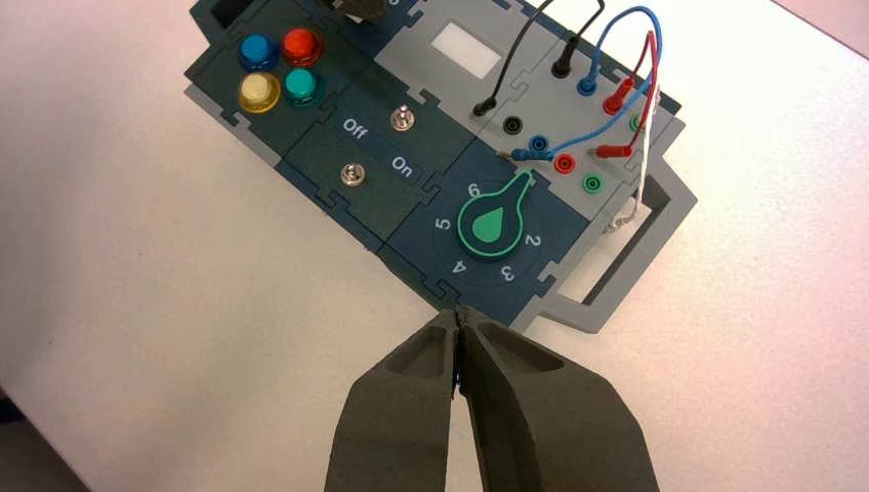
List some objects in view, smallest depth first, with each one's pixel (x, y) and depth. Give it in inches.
1. blue cable: [519, 154], 11.4 in
2. black cable: [561, 69], 12.1 in
3. gray control panel board: [390, 146], 12.3 in

